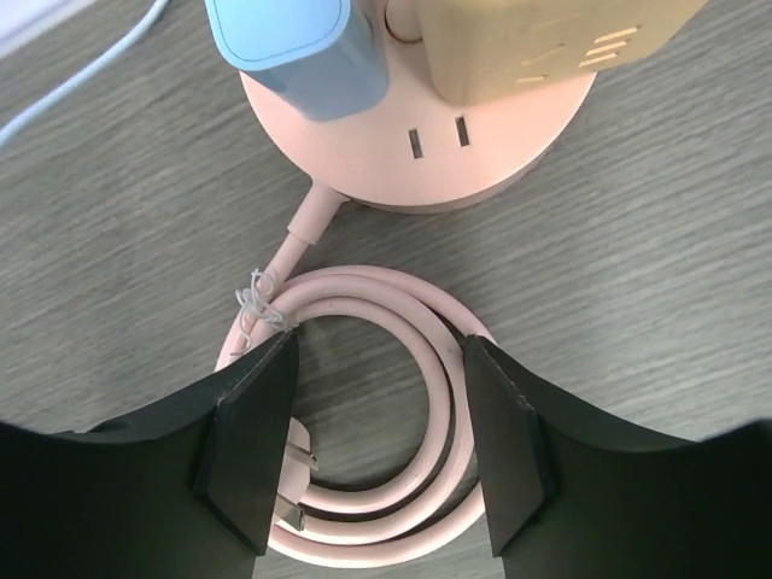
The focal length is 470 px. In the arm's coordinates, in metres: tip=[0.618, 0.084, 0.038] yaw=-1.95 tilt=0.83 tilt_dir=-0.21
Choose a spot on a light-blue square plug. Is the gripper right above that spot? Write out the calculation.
Light-blue square plug: at (296, 54)
Spot straight below the gripper: (386, 339)
Gap right in the image ≈ -0.004 m
Gap up in the image ≈ 0.065 m
Image right, in the arm's axes = (cos(yaw), sin(yaw)) = (cos(-1.95), sin(-1.95)) = (-0.370, -0.929)
Image up, in the arm's axes = (-sin(yaw), cos(yaw)) = (0.929, -0.370)
Move = gap right × image right + gap up × image up = -0.004 × (-0.370, -0.929) + 0.065 × (0.929, -0.370) = (0.062, -0.020) m
New position = tip + move = (0.618, 0.084) + (0.062, -0.020) = (0.680, 0.064) m
Distance to move = √(0.062² + (-0.020)²) = 0.065 m
Lined up (within 0.02 m)? 0.065 ≥ 0.02, so no
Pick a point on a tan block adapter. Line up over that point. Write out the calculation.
Tan block adapter: at (543, 41)
Spot straight below the gripper: (386, 339)
Gap right in the image ≈ 0.041 m
Gap up in the image ≈ 0.069 m
Image right, in the arm's axes = (cos(yaw), sin(yaw)) = (cos(-1.95), sin(-1.95)) = (-0.370, -0.929)
Image up, in the arm's axes = (-sin(yaw), cos(yaw)) = (0.929, -0.370)
Move = gap right × image right + gap up × image up = 0.041 × (-0.370, -0.929) + 0.069 × (0.929, -0.370) = (0.049, -0.064) m
New position = tip + move = (0.618, 0.084) + (0.049, -0.064) = (0.667, 0.020) m
Distance to move = √(0.049² + (-0.064)²) = 0.081 m
Lined up already (within 0.02 m)? 0.081 ≥ 0.02, so no
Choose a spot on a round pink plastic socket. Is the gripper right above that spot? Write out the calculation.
Round pink plastic socket: at (483, 169)
Spot straight below the gripper: (386, 339)
Gap right in the image ≈ 0.031 m
Gap up in the image ≈ 0.051 m
Image right, in the arm's axes = (cos(yaw), sin(yaw)) = (cos(-1.95), sin(-1.95)) = (-0.370, -0.929)
Image up, in the arm's axes = (-sin(yaw), cos(yaw)) = (0.929, -0.370)
Move = gap right × image right + gap up × image up = 0.031 × (-0.370, -0.929) + 0.051 × (0.929, -0.370) = (0.036, -0.048) m
New position = tip + move = (0.618, 0.084) + (0.036, -0.048) = (0.654, 0.036) m
Distance to move = √(0.036² + (-0.048)²) = 0.060 m
Lined up (within 0.02 m)? 0.060 ≥ 0.02, so no
